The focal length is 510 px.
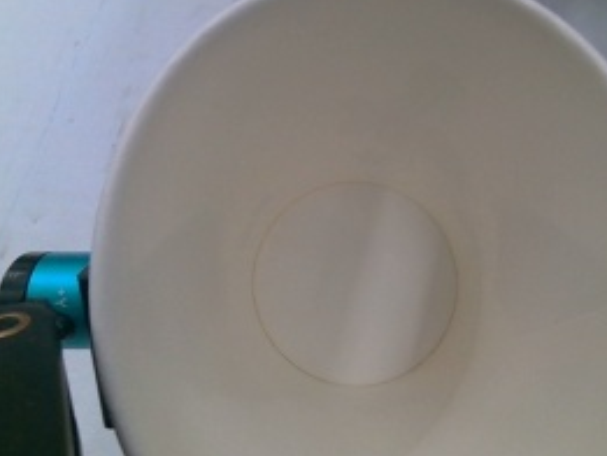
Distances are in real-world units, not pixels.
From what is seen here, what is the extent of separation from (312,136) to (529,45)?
0.154ft

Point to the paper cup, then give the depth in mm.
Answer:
(384,261), 127 mm

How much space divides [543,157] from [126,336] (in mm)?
76

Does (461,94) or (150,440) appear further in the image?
(461,94)

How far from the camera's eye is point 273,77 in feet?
0.30

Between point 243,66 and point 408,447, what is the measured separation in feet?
0.25

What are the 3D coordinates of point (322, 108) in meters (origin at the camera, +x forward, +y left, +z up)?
(0.102, -0.004, 0.025)

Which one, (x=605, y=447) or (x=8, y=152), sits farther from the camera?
(x=8, y=152)

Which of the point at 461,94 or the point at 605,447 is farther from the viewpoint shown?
the point at 461,94

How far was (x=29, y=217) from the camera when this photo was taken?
0.23 meters

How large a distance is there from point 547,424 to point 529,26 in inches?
2.51

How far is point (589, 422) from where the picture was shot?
0.247 feet

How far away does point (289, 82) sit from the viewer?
0.09 meters

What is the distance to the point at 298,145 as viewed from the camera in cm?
11.2

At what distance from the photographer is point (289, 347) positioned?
121 mm

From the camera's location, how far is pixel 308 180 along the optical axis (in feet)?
0.41

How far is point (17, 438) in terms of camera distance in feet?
0.17

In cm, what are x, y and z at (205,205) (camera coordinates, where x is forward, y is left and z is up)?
(9.5, 1.8, 0.4)
